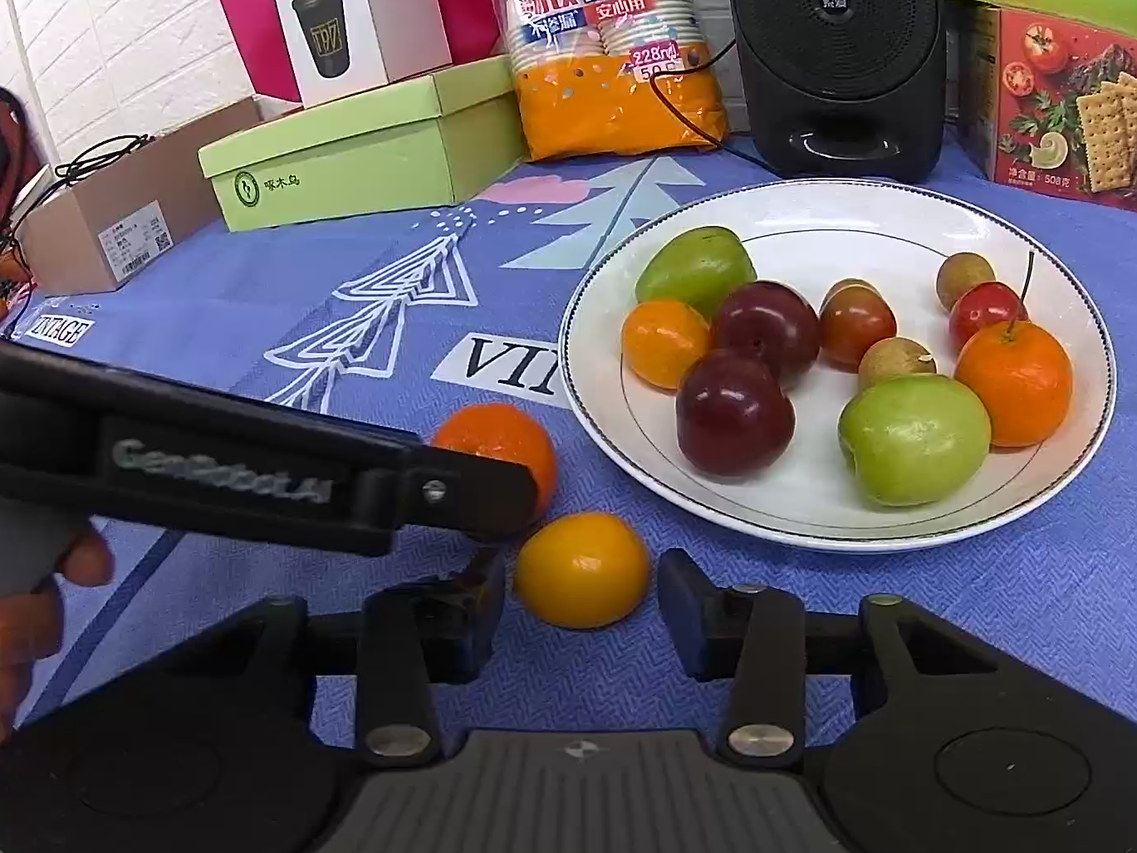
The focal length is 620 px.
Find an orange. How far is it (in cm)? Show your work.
Location: (499, 438)
Edges: (455, 412), (557, 482)
Size in pixels = √((557 − 455)² + (482 − 412)²) = 124 px
Actual size ≈ 3.8 cm
Distance from the camera = focal length × actual size / size in pixels = 620 × 3.8 / 124 = 19.0 cm
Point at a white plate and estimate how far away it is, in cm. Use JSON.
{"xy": [832, 225], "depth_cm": 26.2}
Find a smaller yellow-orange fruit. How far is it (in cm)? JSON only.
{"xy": [580, 571], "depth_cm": 12.8}
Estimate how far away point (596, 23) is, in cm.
35.0
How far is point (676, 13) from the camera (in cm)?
34.5
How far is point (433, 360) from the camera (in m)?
0.254
